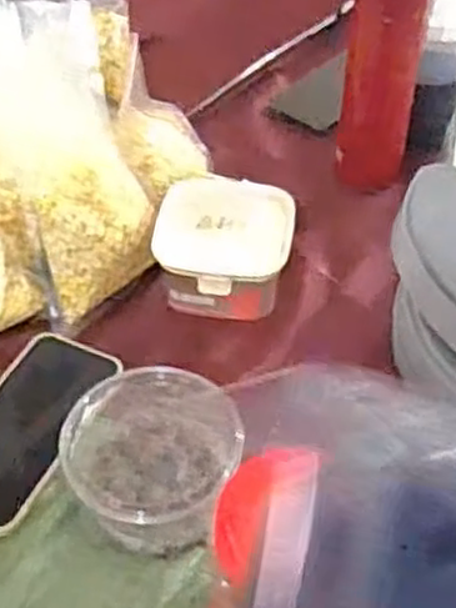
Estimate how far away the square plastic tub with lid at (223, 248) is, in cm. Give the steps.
Opposite edges: (150, 242), (293, 242)
Actual span ≈ 12.2 cm
Span in the image = 293 - 150 = 143 px
Focal length ≈ 870 px
Depth = focal length × actual span / span in the image = 870 × 12.2 / 143 = 74.2 cm
